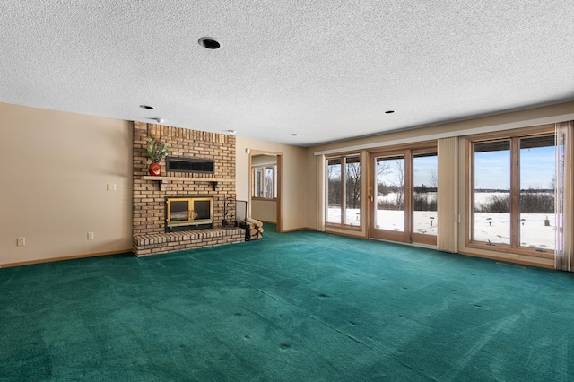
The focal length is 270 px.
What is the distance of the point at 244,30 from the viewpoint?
7.34ft

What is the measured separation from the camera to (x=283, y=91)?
3605 mm

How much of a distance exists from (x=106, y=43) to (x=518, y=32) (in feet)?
11.6

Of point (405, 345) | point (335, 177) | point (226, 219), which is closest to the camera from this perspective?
point (405, 345)

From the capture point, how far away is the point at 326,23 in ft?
7.02

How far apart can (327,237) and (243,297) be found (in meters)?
4.12

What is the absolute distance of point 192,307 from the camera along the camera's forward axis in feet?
8.91

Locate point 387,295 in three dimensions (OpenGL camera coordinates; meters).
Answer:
(1.13, -1.17, -3.04)

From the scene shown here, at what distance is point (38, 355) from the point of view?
6.32 ft

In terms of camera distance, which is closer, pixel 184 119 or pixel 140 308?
pixel 140 308

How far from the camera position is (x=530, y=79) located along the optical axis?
3.19 metres

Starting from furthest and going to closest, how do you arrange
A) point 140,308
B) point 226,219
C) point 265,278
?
point 226,219
point 265,278
point 140,308

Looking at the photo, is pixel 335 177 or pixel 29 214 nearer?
pixel 29 214

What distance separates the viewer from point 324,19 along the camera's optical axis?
2.08 m

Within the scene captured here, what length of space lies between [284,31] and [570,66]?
10.1 feet

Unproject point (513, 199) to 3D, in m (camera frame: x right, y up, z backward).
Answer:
(3.86, -0.15, -4.62)

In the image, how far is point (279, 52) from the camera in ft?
8.48

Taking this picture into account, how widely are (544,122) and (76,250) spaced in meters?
7.91

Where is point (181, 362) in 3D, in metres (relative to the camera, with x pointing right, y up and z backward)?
(-0.72, -1.17, -1.84)

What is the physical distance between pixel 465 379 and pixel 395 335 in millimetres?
561

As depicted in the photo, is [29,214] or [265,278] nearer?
[265,278]

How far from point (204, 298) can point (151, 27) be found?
2609 mm

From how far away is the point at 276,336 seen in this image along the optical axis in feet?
7.18
